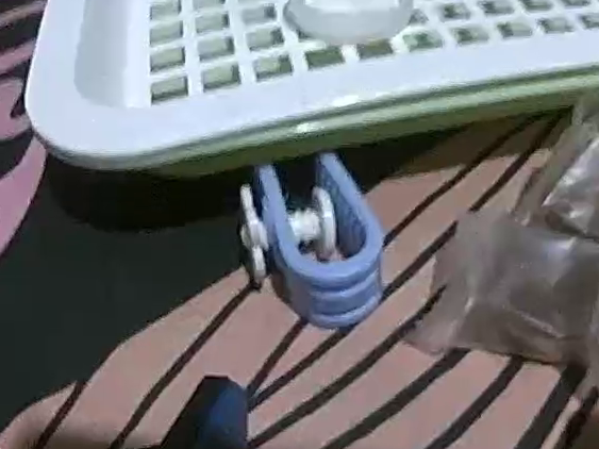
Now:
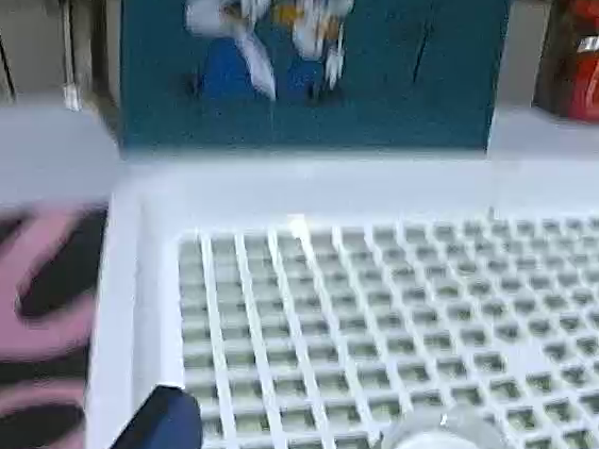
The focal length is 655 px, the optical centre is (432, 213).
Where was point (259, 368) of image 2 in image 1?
out of view
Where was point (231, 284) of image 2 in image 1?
out of view
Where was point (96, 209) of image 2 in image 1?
out of view
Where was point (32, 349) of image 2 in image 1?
out of view
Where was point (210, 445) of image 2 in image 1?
out of view
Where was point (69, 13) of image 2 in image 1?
out of view
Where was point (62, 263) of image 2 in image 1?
out of view
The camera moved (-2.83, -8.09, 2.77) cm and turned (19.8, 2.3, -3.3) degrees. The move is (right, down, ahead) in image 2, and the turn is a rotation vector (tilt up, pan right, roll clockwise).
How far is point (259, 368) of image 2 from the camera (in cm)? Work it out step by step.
In image 1: out of view, so can't triangulate
Depth by eye ≈ 22.7 cm
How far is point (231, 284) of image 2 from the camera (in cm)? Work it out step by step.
In image 1: out of view, so can't triangulate
Depth by eye ≈ 26.7 cm
